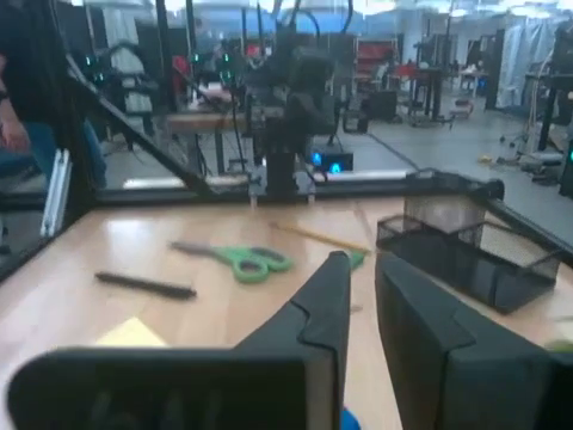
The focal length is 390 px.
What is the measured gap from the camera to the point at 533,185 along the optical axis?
11.158 ft

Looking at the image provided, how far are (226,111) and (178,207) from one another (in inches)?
60.18

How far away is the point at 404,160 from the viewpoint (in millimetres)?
3720

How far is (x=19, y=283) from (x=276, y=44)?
0.463 metres

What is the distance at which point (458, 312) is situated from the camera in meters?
0.069

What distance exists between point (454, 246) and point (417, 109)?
15.009 ft

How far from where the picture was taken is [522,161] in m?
3.673

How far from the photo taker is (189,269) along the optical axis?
0.518 meters

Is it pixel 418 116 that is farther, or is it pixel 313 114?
pixel 418 116

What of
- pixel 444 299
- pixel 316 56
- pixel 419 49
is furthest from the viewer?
pixel 419 49

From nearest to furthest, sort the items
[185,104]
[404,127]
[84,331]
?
[84,331], [185,104], [404,127]

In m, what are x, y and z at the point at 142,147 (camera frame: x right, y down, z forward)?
(-0.251, -0.119, 0.716)

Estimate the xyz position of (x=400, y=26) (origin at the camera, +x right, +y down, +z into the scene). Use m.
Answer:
(1.303, -2.145, 4.339)

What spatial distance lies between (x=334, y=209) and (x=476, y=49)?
4.606 metres

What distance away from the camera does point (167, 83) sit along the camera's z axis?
7.023ft

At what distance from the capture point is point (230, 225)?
25.77 inches

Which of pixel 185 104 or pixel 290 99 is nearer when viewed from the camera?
pixel 290 99

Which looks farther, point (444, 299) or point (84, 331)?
point (84, 331)

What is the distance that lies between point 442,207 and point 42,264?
1.806 ft

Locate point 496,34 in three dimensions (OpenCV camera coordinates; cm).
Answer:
(238.8, -206.5, 422.6)

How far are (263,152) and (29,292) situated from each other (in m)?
0.402

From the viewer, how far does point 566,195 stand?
10.183 feet

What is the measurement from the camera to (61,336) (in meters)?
0.404
